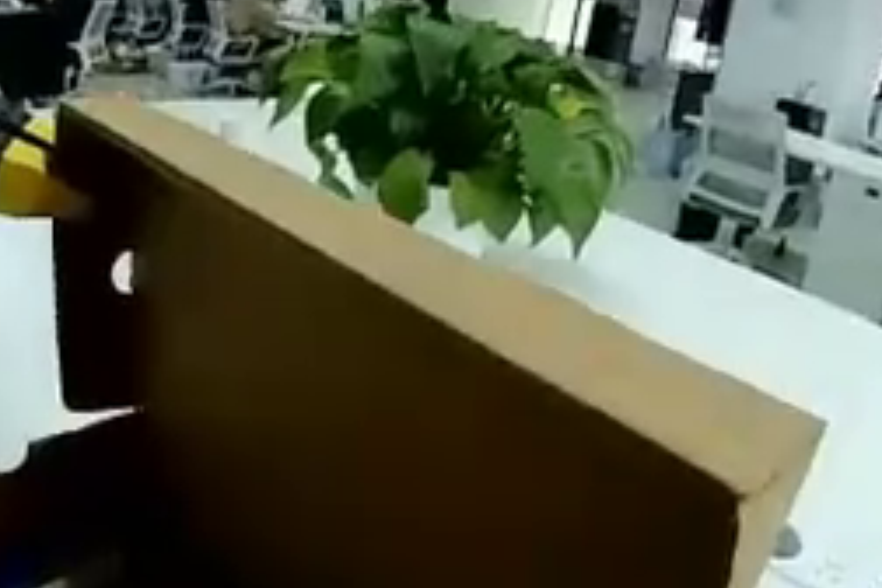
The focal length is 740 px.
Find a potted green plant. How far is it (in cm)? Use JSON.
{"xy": [474, 113], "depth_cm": 64.8}
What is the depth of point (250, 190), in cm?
18.4
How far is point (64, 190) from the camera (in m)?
0.254
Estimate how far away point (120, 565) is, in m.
0.297
